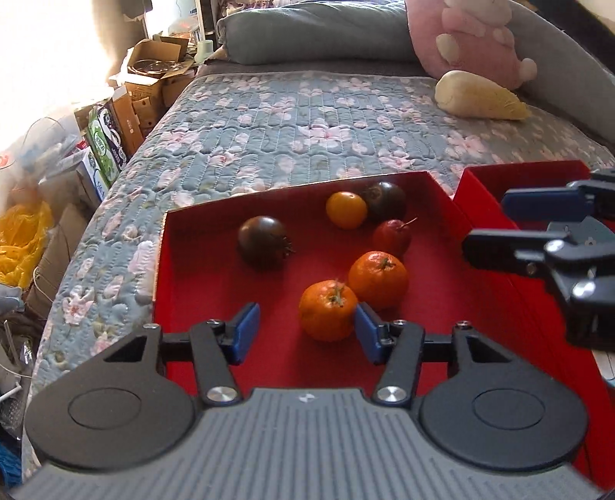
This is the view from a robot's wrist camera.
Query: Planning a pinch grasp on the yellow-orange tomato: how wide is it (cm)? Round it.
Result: 3 cm.
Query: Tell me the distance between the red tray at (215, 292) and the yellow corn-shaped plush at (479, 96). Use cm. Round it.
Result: 48 cm.
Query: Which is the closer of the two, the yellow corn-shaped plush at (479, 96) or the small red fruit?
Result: The small red fruit.
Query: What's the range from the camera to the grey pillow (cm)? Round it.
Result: 52 cm.
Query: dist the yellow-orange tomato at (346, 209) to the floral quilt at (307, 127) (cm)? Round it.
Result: 19 cm.
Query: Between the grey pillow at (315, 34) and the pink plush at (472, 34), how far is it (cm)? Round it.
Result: 35 cm.
